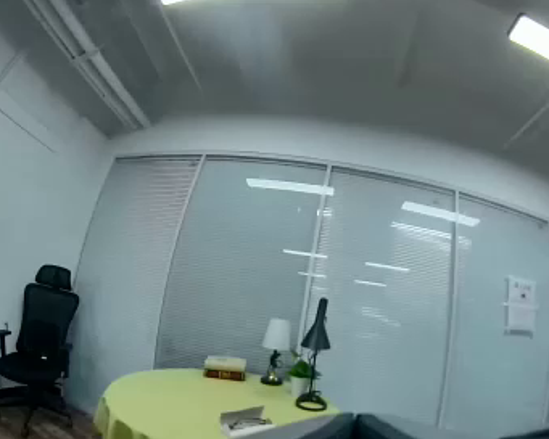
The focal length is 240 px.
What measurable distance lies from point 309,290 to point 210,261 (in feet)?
2.580

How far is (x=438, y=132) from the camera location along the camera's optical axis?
2029 mm

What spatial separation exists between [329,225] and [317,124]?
1.008m

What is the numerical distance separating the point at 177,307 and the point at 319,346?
4.093 ft

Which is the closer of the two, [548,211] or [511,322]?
[511,322]

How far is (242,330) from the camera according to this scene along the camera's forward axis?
1.605 meters

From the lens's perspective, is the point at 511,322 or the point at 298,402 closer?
the point at 298,402

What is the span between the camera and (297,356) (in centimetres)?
113.7

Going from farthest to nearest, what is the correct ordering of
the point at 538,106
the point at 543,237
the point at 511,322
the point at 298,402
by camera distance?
the point at 538,106, the point at 543,237, the point at 511,322, the point at 298,402

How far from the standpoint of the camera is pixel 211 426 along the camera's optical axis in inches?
23.31

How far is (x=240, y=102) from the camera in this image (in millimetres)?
2527

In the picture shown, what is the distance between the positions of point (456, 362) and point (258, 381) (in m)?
1.406

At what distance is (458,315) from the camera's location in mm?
1324

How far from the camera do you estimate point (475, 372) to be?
1.105m

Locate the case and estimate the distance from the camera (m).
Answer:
(245, 418), 0.624 m

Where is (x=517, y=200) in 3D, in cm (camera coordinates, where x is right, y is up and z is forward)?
(221.1, 36.1, 161.8)

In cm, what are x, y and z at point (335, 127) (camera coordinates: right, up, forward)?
(51.0, 84.7, 219.6)

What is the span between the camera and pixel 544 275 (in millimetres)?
1264
